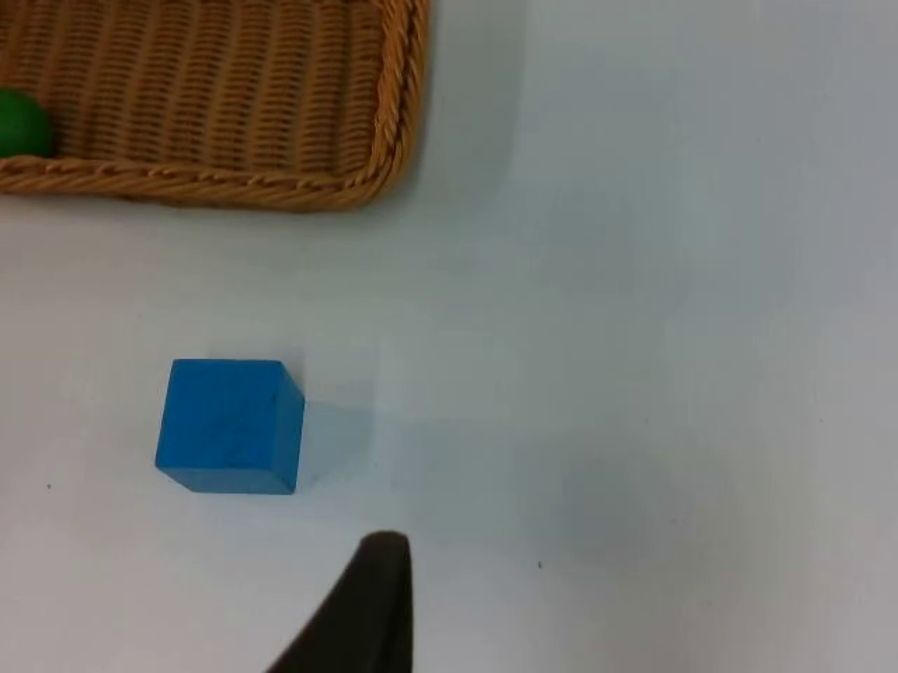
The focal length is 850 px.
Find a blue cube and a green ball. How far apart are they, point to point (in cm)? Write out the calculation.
Blue cube: at (232, 417), depth ~ 36.7 cm
Green ball: at (25, 129), depth ~ 43.9 cm
Difference in the image plane ~ 18.7 cm
Depth difference = 43.9 - 36.7 = 7.2 cm
Total distance = sqrt(difference in the image plane**2 + depth difference**2) = sqrt(18.7**2 + 7.2**2) = 20.0 cm
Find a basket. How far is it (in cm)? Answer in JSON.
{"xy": [235, 104], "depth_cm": 47.5}
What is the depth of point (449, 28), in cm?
50.4
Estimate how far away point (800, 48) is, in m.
0.481
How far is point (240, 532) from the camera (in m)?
0.399
